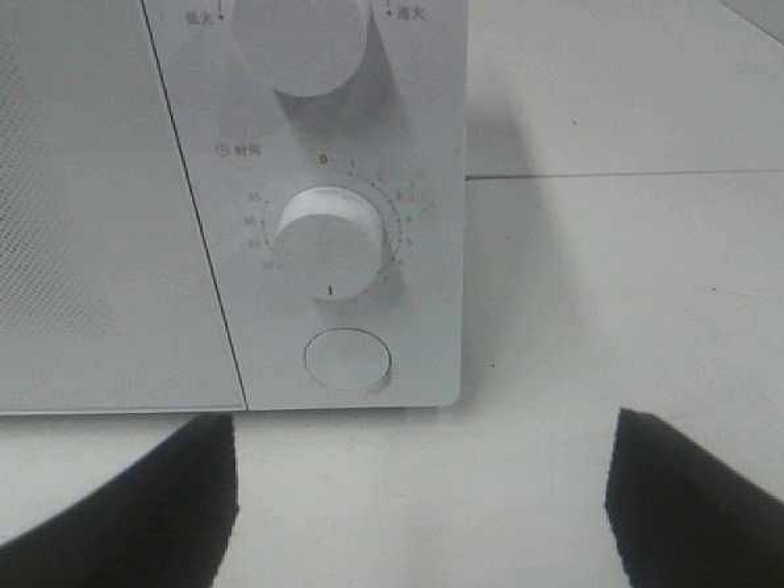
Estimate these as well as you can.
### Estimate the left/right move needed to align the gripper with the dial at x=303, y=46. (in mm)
Compared with the fingertips, the dial at x=303, y=46 sits off to the side by 31 mm left.

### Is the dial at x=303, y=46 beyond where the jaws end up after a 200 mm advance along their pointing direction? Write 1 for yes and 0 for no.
0

